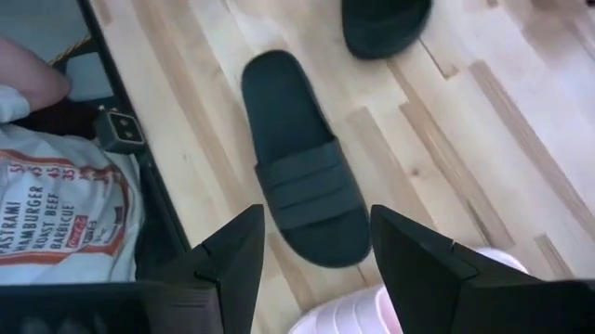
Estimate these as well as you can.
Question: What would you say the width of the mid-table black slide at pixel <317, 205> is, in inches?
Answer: 3.5

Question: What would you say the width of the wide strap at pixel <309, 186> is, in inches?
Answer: 3.5

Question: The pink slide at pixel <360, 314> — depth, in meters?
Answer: 0.281

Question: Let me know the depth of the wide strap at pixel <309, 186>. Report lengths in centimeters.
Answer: 30.0

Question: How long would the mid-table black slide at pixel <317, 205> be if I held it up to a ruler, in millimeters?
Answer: 254

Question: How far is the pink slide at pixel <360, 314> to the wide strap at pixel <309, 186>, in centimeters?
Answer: 12.8

